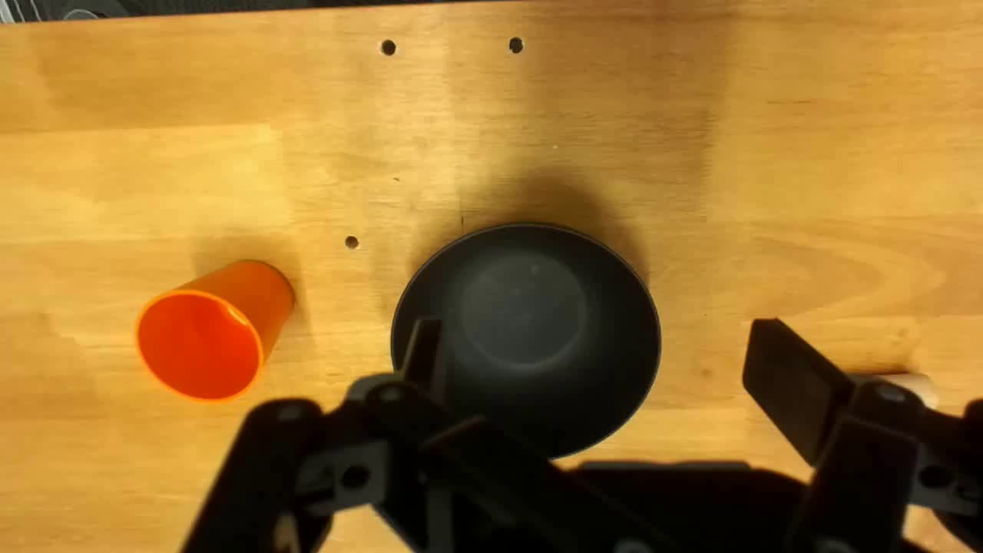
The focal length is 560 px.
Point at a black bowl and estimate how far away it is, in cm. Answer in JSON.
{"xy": [530, 308], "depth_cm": 41.5}
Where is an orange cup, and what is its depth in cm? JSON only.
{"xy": [223, 329], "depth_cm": 40.8}
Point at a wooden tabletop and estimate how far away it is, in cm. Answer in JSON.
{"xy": [807, 193], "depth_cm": 38.0}
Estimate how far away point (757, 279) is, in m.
0.40
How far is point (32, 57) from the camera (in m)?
0.36
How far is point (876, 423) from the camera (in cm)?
10.2
